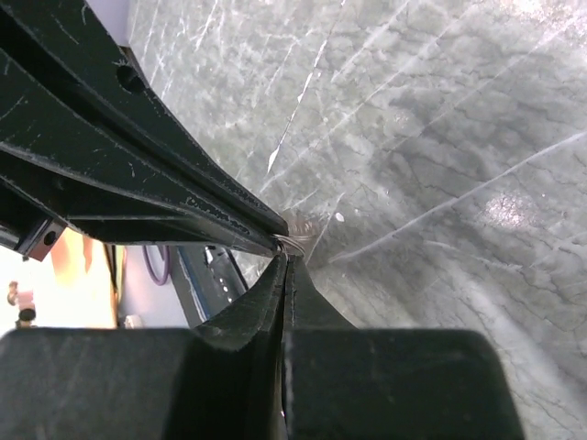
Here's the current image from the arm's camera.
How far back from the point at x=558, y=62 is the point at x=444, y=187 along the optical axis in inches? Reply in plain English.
Depth difference is 1.6 inches.
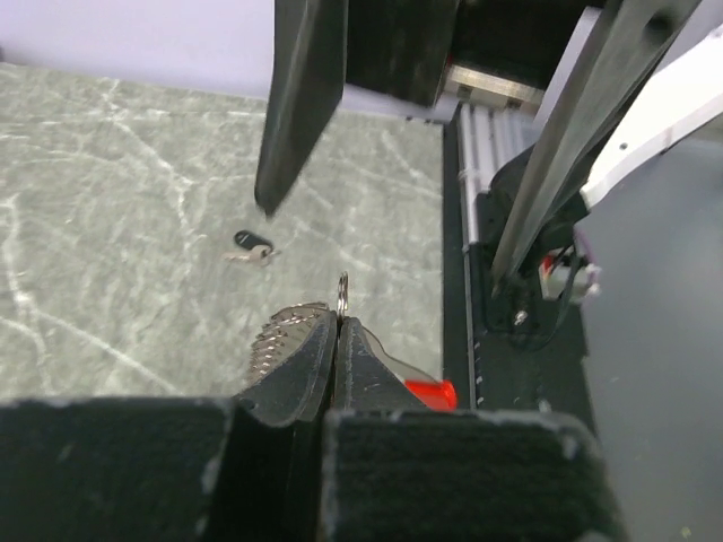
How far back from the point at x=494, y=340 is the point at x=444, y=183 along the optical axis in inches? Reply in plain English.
Depth difference is 5.1 inches.
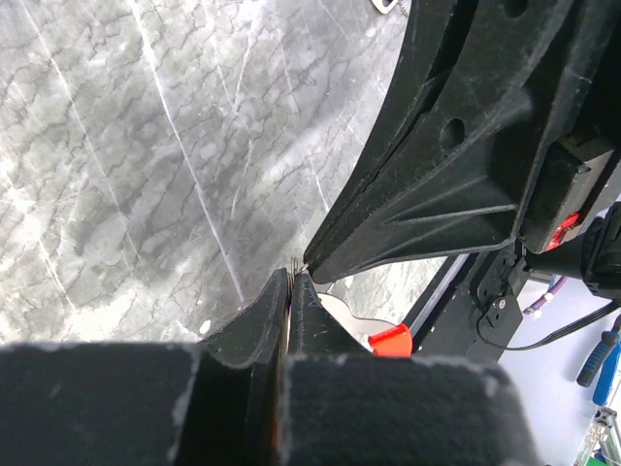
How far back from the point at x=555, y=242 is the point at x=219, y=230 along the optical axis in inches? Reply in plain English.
Depth difference is 3.1 inches.
